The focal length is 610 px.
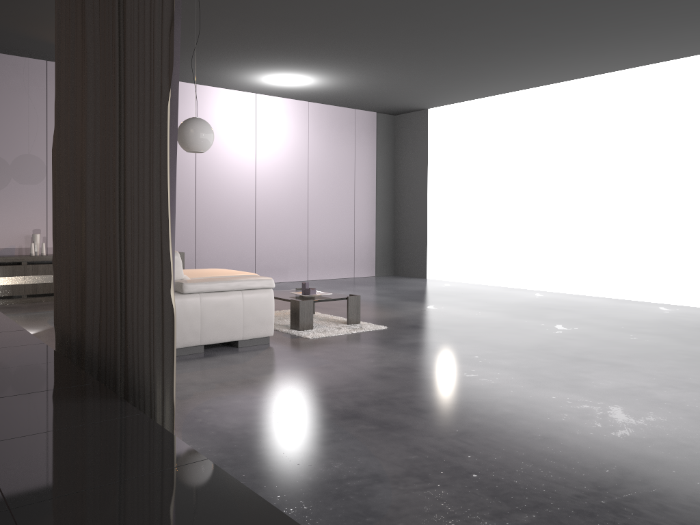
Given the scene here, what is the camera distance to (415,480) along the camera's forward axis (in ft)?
7.51

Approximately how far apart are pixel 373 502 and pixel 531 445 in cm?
91

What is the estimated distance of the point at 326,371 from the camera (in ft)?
13.0

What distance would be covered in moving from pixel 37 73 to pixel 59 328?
5.13 m

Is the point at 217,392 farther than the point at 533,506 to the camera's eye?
Yes

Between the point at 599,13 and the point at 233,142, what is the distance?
216 inches

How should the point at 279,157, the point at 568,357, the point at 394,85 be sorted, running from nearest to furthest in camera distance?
the point at 568,357
the point at 394,85
the point at 279,157

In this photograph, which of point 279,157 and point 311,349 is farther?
point 279,157

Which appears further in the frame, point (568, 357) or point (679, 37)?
point (679, 37)

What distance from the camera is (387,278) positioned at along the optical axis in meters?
10.7

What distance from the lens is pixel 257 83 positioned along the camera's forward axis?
883cm

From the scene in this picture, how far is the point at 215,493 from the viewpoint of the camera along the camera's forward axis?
1504 millimetres

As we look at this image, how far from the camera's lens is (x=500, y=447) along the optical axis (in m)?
2.64

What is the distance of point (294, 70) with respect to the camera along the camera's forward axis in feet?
26.5

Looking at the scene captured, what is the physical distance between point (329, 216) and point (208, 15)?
4.97 meters

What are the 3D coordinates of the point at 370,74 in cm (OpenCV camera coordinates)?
(28, -215, 826)

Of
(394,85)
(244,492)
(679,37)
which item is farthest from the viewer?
(394,85)

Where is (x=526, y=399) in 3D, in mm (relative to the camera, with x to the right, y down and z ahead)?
(978, 927, 3363)

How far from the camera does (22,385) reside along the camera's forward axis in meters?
2.47

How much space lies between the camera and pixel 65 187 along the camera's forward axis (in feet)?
11.8

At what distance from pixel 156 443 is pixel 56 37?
9.37 ft

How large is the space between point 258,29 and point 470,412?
473 cm

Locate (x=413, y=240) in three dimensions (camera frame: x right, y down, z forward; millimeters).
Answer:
(1160, 140, 10985)
